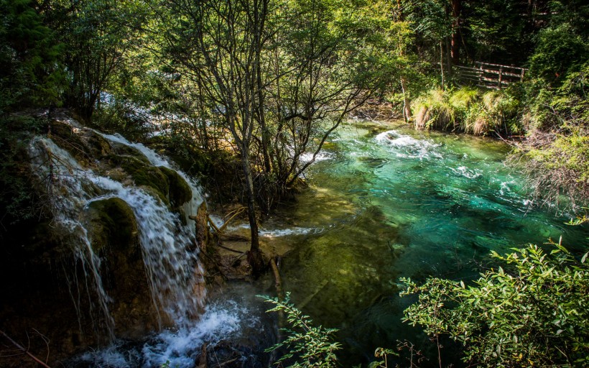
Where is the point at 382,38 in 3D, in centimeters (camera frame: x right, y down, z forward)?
(229, -379, 792)

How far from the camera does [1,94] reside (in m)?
3.52

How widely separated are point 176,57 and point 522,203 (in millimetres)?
9609

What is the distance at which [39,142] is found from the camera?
4.45 m

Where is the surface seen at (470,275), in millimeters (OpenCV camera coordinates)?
(3246, 1693, 5625)

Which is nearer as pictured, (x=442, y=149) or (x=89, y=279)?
(x=89, y=279)

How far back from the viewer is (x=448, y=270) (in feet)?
19.1

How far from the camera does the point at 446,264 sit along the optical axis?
6.03 meters

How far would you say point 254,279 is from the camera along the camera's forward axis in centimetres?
544

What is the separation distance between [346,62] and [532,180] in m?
5.82

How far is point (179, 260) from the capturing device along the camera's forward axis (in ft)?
16.4

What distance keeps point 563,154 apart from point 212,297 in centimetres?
843

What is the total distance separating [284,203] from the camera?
27.9ft

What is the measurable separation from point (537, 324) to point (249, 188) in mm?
3970

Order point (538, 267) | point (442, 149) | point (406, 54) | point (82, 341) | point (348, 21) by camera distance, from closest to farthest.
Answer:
point (538, 267)
point (82, 341)
point (348, 21)
point (442, 149)
point (406, 54)

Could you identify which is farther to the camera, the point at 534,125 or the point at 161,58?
the point at 534,125

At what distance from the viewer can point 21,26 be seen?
4.37 m

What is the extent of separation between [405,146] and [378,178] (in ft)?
14.3

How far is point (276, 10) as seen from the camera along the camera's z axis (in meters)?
6.58

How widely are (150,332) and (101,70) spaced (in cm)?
594

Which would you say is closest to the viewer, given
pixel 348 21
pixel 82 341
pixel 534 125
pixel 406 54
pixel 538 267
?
pixel 538 267

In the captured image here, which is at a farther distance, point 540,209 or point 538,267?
point 540,209

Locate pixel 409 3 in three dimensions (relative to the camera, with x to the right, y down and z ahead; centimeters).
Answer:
(674, -1052, 1780)
